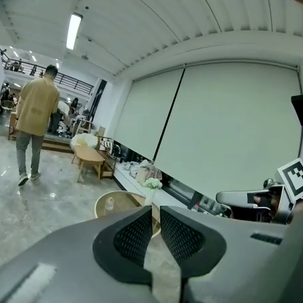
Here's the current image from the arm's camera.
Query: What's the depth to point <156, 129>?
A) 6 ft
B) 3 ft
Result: A
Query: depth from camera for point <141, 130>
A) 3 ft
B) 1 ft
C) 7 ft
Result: C
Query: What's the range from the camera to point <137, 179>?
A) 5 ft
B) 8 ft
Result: A
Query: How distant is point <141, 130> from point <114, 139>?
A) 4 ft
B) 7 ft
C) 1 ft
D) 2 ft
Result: A
